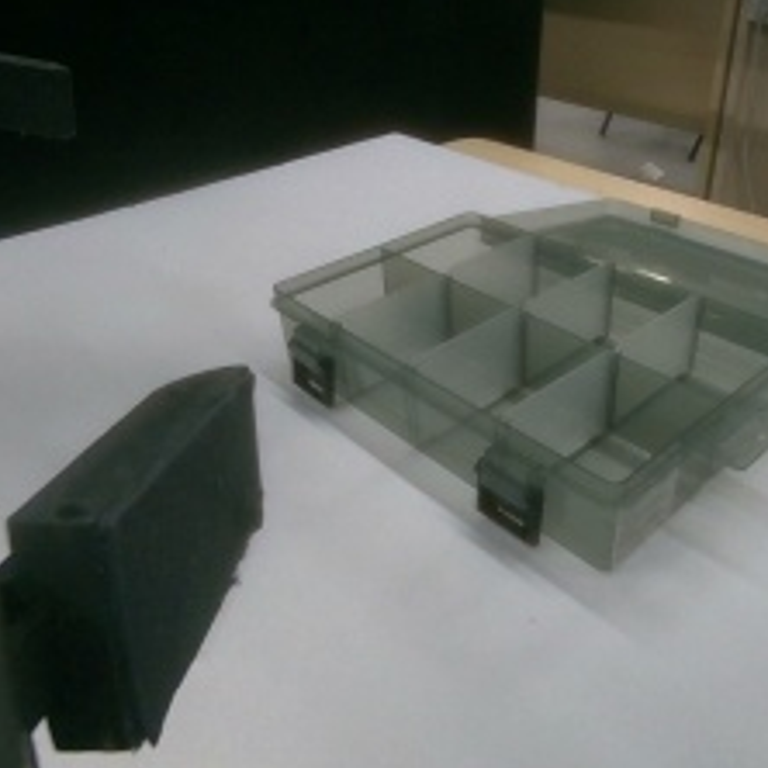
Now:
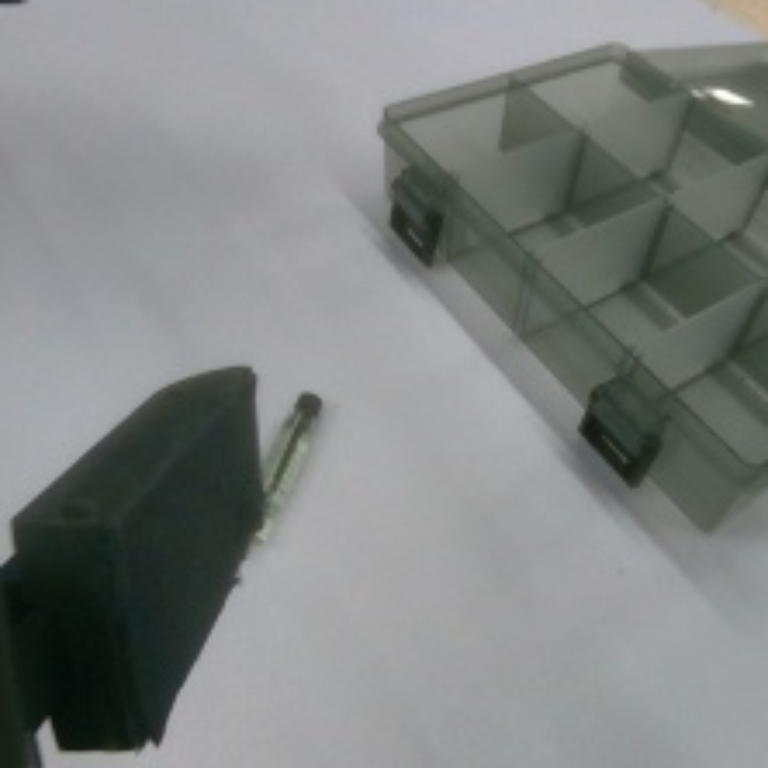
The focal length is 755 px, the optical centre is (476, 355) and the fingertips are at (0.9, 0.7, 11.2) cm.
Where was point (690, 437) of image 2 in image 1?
[567, 481]
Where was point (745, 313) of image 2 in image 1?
[606, 384]
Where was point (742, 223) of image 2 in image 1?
[604, 329]
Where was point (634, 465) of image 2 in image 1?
[529, 525]
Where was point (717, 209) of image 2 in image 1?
[573, 316]
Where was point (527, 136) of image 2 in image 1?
[398, 286]
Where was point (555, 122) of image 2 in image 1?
[423, 274]
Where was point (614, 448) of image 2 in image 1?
[508, 514]
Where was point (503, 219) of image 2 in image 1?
[385, 348]
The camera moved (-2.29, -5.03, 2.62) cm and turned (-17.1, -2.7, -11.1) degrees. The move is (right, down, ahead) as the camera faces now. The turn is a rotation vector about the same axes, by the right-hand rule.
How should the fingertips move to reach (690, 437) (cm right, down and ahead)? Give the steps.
Same point in image 1: (567, 481)
Lens distortion: small
Corrected for the turn = (567, 481) rotated by (17.1, 2.7, 11.1) degrees = (598, 274)
Shift in y = 274 - 437 = -163 px
Pixels from centre = 274 - 355 = -81 px
Depth = (focal length × move down - pixels from centre × move ahead) / shift = (755 × (-5.03) - (-81) × 2.62) / (-163) = (-3797.65 - (-212.22)) / (-163) = -3585.43 / (-163) = 22.0 cm
Right of the camera = (x - centre x) × depth / focal length = (690 - 476) × 22.0 / 755 = 6.2 cm
Down from the camera = (y - centre y) × depth / focal length = (437 - 355) × 22.0 / 755 = 2.4 cm
From the fingertips = (right, down, depth) - fingertips = (6.2, 2.4, 22.0) - (0.9, 0.7, 11.2) = (5.3, 1.7, 10.8) cm
Would the fingertips close on that exact spot? no
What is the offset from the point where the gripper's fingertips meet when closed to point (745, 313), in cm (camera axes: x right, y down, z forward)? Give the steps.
Same point in image 1: (606, 384)
Lens distortion: small
Corrected for the turn = (606, 384) rotated by (17.1, 2.7, 11.1) degrees = (661, 184)
Shift in y = 184 - 313 = -129 px
Pixels from centre = 184 - 355 = -171 px
Depth = (focal length × move down - pixels from centre × move ahead) / shift = (755 × (-5.03) - (-171) × 2.62) / (-129) = (-3797.65 - (-448.02)) / (-129) = -3349.63 / (-129) = 26.0 cm
Right of the camera = (x - centre x) × depth / focal length = (745 - 476) × 26.0 / 755 = 9.3 cm
Down from the camera = (y - centre y) × depth / focal length = (313 - 355) × 26.0 / 755 = -1.4 cm
From the fingertips = (right, down, depth) - fingertips = (9.3, -1.4, 26.0) - (0.9, 0.7, 11.2) = (8.4, -2.1, 14.8) cm
Would the fingertips close on that exact spot? no
